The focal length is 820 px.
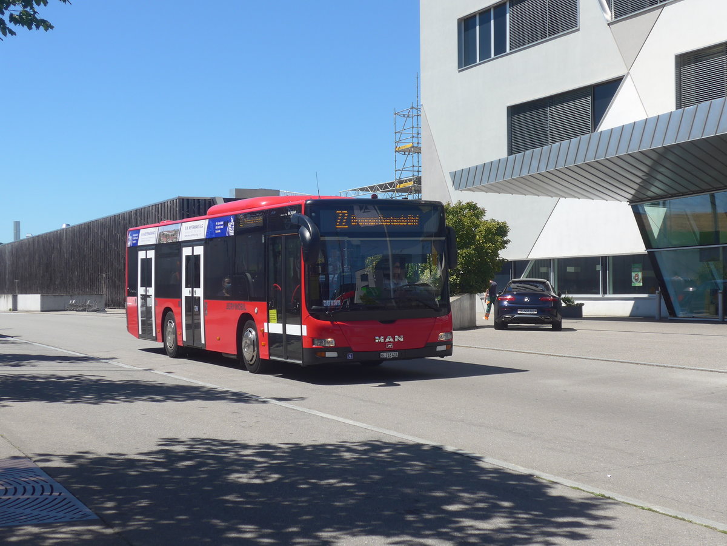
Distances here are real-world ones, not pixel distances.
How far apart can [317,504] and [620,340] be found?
16710mm

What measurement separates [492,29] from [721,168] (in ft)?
60.8

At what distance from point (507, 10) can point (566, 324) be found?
17.6 meters

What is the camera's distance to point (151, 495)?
5762mm

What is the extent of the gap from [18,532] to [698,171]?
77.2 feet

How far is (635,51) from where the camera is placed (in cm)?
3212

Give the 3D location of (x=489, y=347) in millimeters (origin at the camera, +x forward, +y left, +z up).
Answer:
(19250, -2966, -1751)

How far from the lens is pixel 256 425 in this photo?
28.3 feet

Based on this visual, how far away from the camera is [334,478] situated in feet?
20.4

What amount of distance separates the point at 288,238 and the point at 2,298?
6814 cm

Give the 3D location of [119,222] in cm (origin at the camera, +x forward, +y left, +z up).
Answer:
(6450, 1927, 395)

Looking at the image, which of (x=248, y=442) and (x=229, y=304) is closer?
(x=248, y=442)

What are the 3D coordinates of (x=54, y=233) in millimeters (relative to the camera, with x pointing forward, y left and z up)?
(79000, 29942, 3842)

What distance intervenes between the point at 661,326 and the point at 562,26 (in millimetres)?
15646

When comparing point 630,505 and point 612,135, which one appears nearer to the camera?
point 630,505

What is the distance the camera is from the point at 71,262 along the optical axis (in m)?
74.6

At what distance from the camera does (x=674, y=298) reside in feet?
96.4

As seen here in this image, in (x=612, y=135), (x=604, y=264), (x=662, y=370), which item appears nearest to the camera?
(x=662, y=370)

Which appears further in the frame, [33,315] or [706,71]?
[33,315]

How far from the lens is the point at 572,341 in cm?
2034

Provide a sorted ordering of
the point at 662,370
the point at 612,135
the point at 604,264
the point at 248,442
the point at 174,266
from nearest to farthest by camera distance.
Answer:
the point at 248,442 < the point at 662,370 < the point at 174,266 < the point at 612,135 < the point at 604,264

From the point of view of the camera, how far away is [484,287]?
92.1 ft

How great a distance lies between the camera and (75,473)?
647 cm
